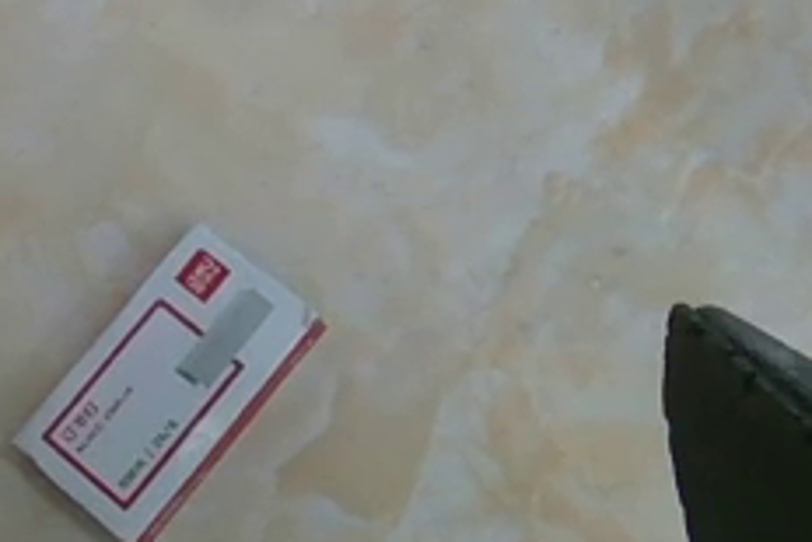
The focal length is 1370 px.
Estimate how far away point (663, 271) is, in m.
0.324
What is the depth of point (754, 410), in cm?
12.0
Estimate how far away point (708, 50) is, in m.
0.339
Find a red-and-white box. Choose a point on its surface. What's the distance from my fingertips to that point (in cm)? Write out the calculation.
Where the fingertips would meet: pixel (264, 346), depth ≈ 14.9 cm
Red-and-white box: pixel (211, 333), depth ≈ 31.9 cm
Ahead = object depth − fingertip depth = 31.9 − 14.9 = 17.0 cm
Right of the fingertips ≈ -1.1 cm
Down from the fingertips ≈ 1.9 cm
Total distance = √(ahead² + right² + down²) = √(17.0² + (-1.1)² + 1.9²) = 17.1 cm
